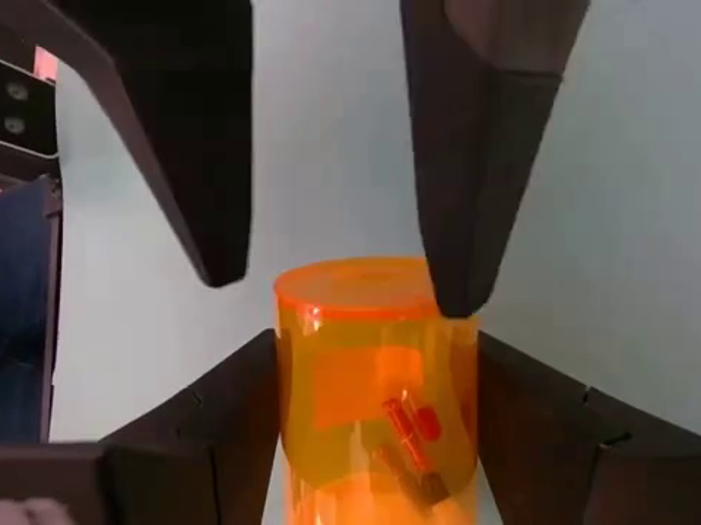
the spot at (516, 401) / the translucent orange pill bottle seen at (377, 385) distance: 0.023 meters.
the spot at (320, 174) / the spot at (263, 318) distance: 0.052 meters.
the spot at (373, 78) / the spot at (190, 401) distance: 0.122 meters.
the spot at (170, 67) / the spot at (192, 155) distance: 0.013 meters.
